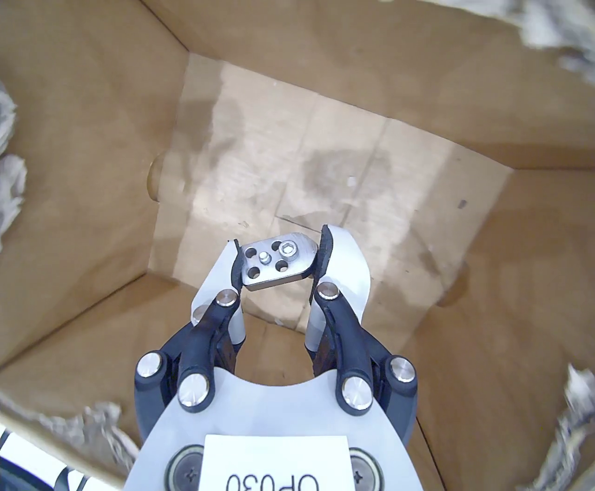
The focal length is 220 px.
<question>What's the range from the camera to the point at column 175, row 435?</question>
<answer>Looks like 0.066 meters.</answer>
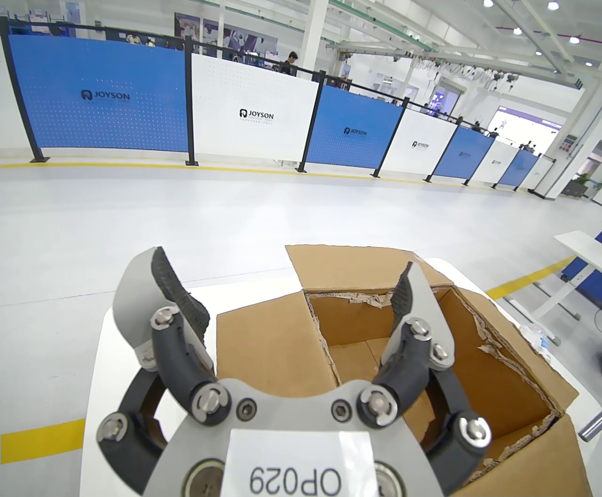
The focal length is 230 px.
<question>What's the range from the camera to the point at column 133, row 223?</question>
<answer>Looks like 1.537 meters.</answer>
